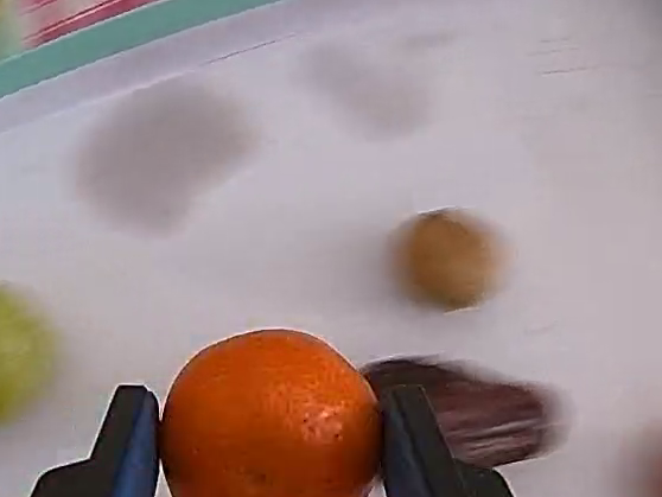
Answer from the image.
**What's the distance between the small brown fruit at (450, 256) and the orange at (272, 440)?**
~8.5 cm.

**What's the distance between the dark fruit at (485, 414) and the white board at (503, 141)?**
~8.5 cm.

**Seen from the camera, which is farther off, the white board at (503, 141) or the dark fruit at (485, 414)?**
The white board.

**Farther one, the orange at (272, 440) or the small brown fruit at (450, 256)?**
The small brown fruit.

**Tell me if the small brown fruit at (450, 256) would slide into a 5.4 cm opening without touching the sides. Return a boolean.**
True

